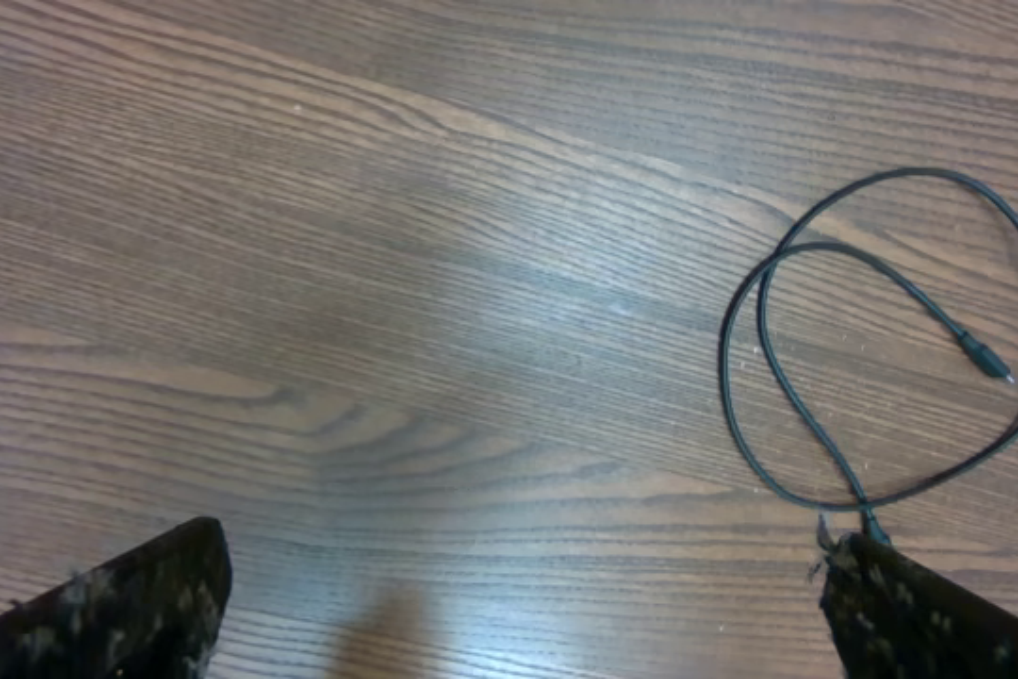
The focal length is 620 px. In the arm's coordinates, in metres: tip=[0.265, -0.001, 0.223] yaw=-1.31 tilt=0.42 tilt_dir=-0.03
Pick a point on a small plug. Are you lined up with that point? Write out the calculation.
Small plug: pixel (977, 349)
Going straight down, the gripper lands at: (481, 379)
Gap right in the image: about 0.286 m
Gap up in the image: about 0.017 m
Image right, in the arm's axes = (cos(yaw), sin(yaw)) = (cos(-1.31), sin(-1.31)) = (0.258, -0.966)
Image up, in the arm's axes = (-sin(yaw), cos(yaw)) = (0.966, 0.258)
Move = gap right * image right + gap up * image up = 0.286 * (0.258, -0.966) + 0.017 * (0.966, 0.258) = (0.090, -0.272) m
Goal = tip + move = (0.265, -0.001) + (0.090, -0.272) = (0.355, -0.273) m
Length of the move = sqrt(0.090^2 + (-0.272)^2) = 0.287 m
Lined up (within 0.02 m)? 0.287 >= 0.02, so no
